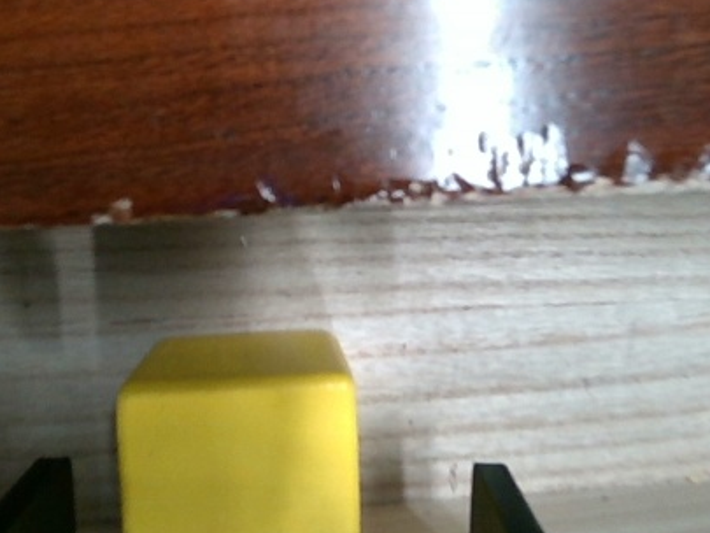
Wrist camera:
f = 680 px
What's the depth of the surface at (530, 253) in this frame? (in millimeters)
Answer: 194 millimetres
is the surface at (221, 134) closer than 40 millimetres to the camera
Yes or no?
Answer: No
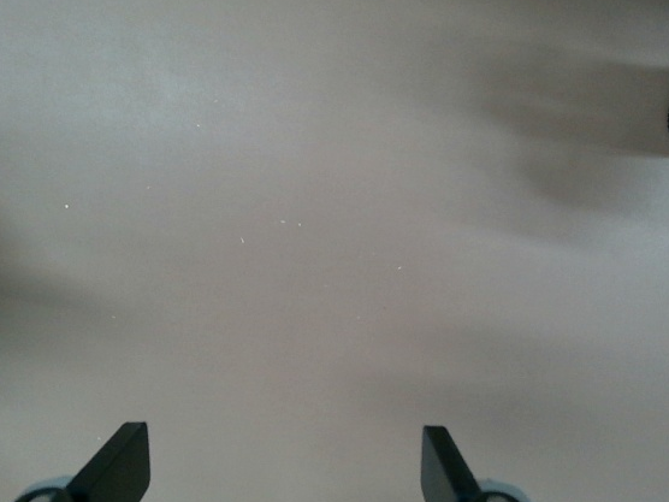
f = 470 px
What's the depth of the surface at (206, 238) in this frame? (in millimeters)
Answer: 564 millimetres
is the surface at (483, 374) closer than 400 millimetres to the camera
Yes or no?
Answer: No
